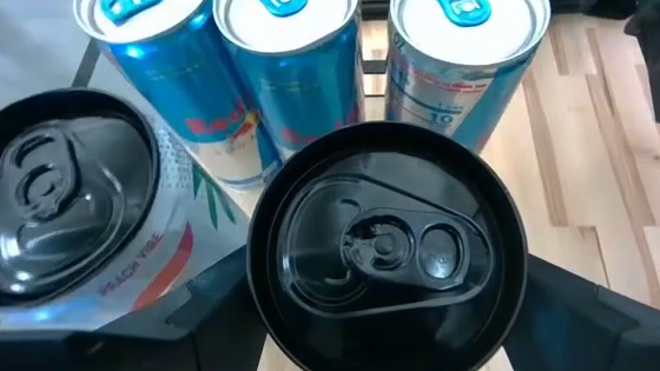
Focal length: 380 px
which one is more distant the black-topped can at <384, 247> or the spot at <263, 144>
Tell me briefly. The spot at <263, 144>, I'd say.
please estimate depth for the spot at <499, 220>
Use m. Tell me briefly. Depth: 0.086 m.
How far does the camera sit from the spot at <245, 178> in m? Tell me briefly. Depth: 0.233 m.
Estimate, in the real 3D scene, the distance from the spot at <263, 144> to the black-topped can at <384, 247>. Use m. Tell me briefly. Approximately 0.142 m.
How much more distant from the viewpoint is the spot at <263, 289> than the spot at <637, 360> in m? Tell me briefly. Approximately 0.032 m.
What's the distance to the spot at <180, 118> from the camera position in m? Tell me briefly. Its depth is about 0.172 m.
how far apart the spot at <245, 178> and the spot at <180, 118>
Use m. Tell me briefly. I get 0.067 m.
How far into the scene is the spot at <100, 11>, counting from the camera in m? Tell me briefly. That's 0.139 m.
